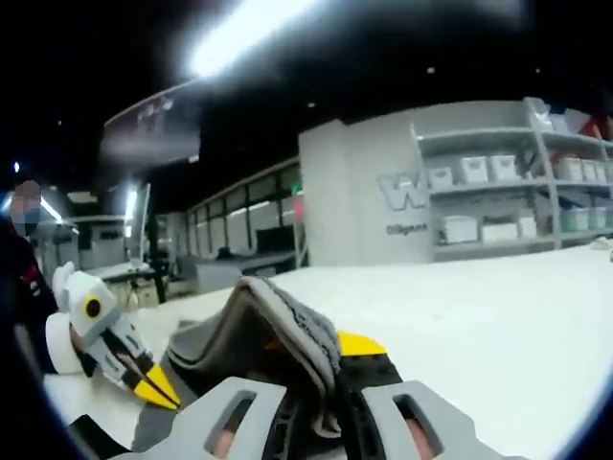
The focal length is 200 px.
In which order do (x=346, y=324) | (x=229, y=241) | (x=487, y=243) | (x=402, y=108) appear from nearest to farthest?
(x=346, y=324) → (x=487, y=243) → (x=402, y=108) → (x=229, y=241)

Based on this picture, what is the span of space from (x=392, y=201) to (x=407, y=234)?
1.528 feet

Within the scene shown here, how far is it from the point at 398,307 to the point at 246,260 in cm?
215.6

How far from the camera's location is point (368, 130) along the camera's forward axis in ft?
8.49

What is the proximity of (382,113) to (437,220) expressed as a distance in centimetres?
170.5

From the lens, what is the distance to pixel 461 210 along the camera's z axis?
2054mm

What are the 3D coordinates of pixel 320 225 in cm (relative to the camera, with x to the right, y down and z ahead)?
(0.7, -17.6, 277.8)

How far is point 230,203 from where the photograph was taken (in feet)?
15.92

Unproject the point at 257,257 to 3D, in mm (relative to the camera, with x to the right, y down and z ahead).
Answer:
(-794, 237, 2490)

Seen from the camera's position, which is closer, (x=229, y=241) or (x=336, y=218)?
(x=336, y=218)

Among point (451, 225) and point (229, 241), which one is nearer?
point (451, 225)

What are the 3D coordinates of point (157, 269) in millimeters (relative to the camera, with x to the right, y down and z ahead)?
(-599, 115, 567)

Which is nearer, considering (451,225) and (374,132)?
(451,225)

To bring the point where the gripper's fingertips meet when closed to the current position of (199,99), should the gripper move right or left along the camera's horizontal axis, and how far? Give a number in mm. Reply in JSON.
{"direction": "left", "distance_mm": 407}

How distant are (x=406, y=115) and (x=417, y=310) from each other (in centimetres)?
289.6

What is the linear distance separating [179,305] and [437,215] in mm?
2604

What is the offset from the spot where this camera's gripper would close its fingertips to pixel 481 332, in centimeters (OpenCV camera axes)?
(23.1, 8.5, 8.1)

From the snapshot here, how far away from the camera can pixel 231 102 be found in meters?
2.08

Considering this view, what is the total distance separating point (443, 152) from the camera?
2.00 meters

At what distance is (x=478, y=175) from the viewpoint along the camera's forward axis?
4.594ft

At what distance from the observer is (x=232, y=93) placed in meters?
1.91

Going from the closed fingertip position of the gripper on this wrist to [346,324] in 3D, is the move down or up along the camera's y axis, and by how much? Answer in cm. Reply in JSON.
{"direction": "down", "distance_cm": 10.3}

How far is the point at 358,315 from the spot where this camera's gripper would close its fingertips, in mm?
286

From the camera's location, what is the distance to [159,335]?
0.922 ft

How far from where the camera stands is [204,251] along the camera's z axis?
17.966ft

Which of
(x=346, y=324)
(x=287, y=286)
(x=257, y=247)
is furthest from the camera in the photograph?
(x=257, y=247)

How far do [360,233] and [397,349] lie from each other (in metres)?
2.54
